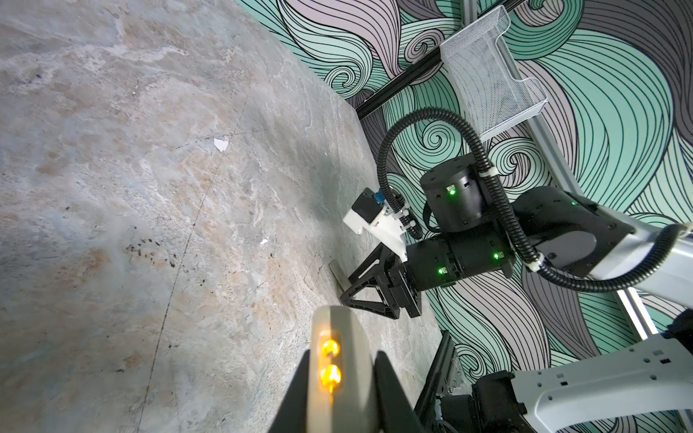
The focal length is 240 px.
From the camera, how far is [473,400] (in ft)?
1.335

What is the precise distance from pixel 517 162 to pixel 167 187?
30.56 inches

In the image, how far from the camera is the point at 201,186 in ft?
0.759

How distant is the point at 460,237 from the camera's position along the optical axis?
26.7 cm

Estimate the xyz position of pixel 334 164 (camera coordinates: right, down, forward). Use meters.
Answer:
(-0.016, -0.112, 0.505)

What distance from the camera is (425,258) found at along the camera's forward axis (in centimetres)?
28.2

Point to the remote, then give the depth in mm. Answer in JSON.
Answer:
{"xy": [354, 343], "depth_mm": 78}

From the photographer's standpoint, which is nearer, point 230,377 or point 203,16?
point 230,377

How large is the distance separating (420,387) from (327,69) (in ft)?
2.411

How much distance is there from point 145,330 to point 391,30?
30.09 inches

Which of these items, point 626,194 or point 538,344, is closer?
point 626,194

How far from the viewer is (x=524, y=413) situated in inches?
13.14

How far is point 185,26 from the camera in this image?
0.297 metres

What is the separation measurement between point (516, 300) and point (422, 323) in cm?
28.8

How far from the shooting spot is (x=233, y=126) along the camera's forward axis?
0.299m

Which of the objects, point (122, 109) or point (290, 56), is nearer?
point (122, 109)

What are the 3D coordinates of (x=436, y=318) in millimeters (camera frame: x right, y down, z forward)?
(290, 275, 746)

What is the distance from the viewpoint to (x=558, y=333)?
0.607 metres
